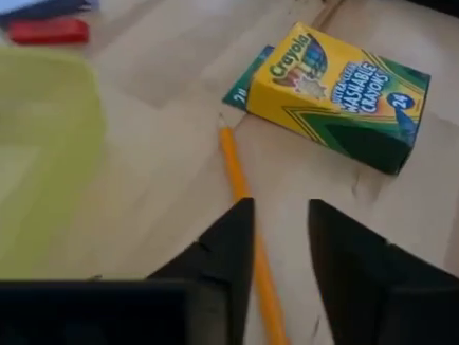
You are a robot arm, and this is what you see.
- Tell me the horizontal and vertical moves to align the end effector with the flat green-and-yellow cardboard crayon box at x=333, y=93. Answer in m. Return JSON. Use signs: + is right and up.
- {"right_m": 0.037, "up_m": 0.022}
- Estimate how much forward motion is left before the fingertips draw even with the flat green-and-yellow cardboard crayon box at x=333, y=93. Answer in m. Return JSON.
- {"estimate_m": 0.107}
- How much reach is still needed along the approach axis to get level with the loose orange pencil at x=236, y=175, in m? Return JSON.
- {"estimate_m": 0.076}
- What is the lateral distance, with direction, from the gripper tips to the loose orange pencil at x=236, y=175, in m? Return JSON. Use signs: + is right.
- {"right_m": -0.020}
